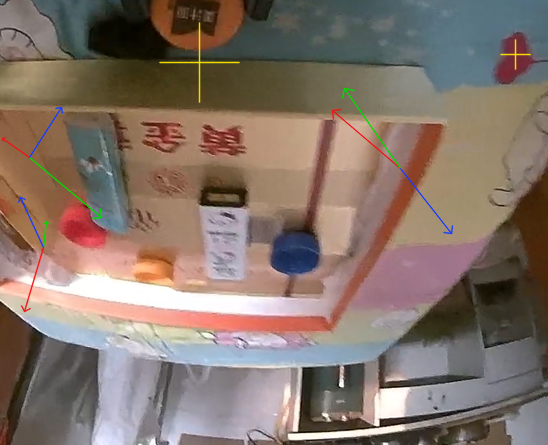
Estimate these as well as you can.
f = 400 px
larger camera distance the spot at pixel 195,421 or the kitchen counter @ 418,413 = spot at pixel 195,421
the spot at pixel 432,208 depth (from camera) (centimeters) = 23
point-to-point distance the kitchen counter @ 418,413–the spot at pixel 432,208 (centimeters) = 156
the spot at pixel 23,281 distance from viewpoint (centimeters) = 31
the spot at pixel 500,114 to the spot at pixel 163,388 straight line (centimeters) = 202
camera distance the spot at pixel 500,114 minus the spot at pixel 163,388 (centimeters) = -169
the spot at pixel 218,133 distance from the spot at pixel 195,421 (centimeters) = 205
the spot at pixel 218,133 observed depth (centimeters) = 17
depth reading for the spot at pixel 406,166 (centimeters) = 17
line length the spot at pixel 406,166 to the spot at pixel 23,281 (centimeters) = 32
